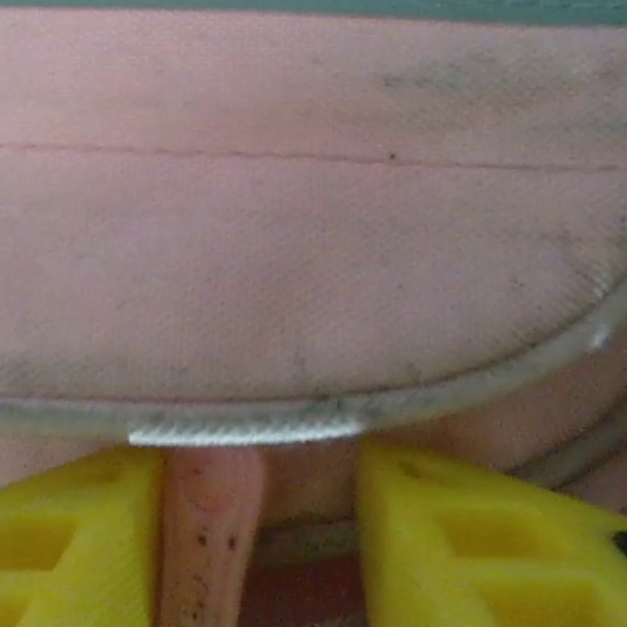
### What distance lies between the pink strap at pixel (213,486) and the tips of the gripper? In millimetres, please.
21

